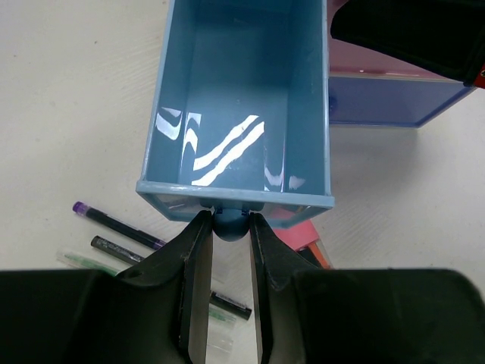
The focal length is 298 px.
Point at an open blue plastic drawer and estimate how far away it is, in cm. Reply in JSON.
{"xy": [242, 91], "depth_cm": 19.3}
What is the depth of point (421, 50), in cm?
12.7
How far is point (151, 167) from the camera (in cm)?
12.0
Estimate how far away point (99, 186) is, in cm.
25.9
